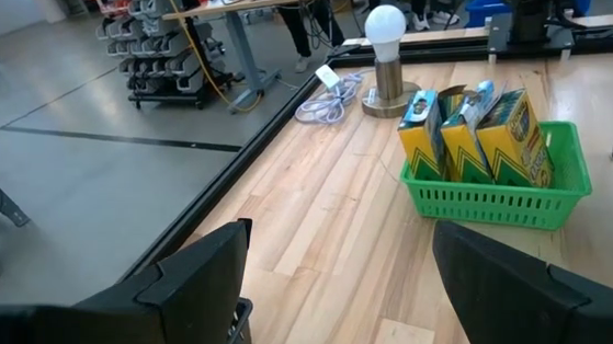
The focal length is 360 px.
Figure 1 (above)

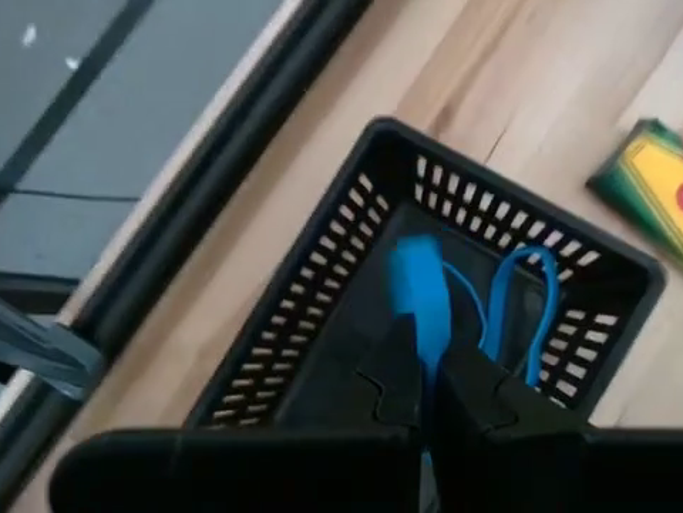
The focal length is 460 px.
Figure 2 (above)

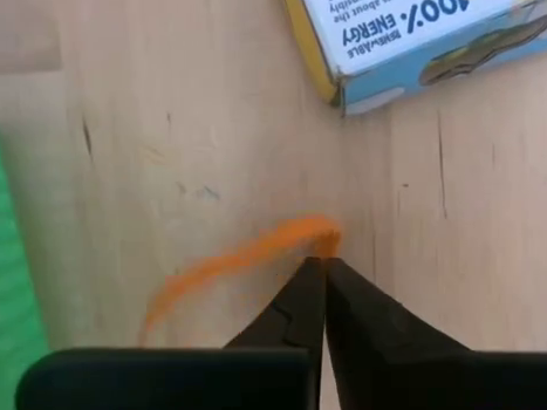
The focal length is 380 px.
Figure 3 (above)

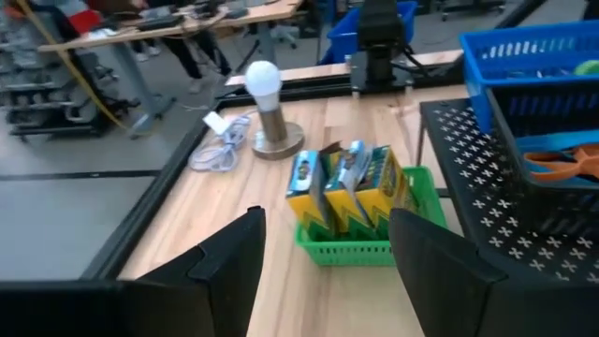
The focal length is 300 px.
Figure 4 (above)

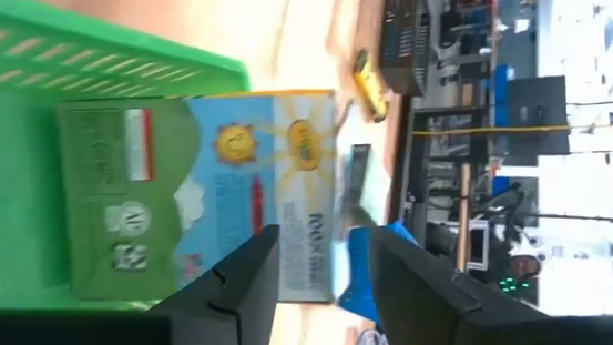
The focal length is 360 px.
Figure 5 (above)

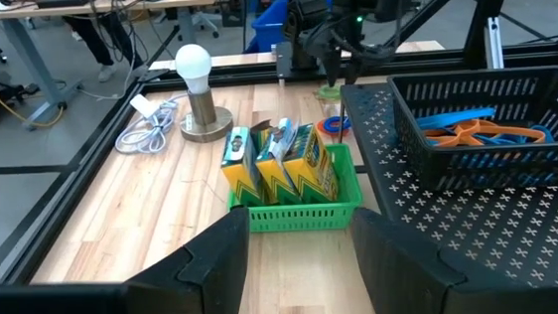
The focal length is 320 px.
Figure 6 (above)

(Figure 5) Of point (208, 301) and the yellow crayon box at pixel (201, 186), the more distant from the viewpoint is the yellow crayon box at pixel (201, 186).
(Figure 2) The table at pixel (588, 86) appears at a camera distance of 0.2 m.
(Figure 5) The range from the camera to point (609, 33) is 3.5 m.
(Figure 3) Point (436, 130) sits 0.1 m from the camera.
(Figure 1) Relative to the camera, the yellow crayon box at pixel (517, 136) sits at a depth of 0.3 m.
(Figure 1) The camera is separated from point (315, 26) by 3.1 m.
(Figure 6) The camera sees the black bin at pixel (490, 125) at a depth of 0.3 m.
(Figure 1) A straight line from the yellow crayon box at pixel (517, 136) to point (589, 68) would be 0.3 m long.
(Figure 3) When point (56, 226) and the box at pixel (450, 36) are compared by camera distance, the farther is point (56, 226).
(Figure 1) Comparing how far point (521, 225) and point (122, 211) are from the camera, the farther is point (122, 211).
